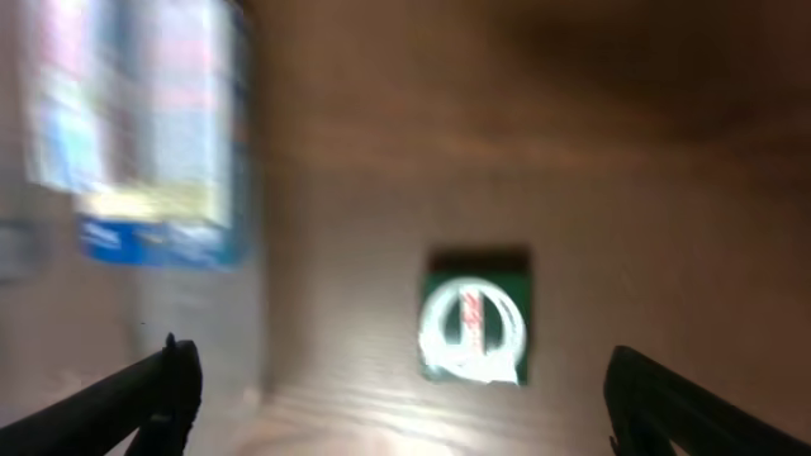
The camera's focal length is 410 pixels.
**Question:** left or right of the gripper, the green box near (473, 316)?
**Answer:** right

**Question:** Along the approach direction, how far must the gripper still advance to reach the green box near (473, 316)? Use cm.
**Answer:** 11.9

